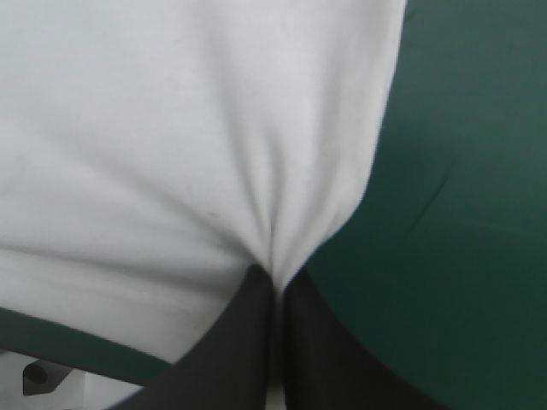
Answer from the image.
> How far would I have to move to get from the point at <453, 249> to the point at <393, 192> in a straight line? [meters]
0.036
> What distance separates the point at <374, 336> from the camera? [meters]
0.194
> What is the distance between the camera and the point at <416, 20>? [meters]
0.154
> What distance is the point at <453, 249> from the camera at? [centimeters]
17.8
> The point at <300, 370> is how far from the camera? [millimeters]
70
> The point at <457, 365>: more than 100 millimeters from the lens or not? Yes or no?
yes
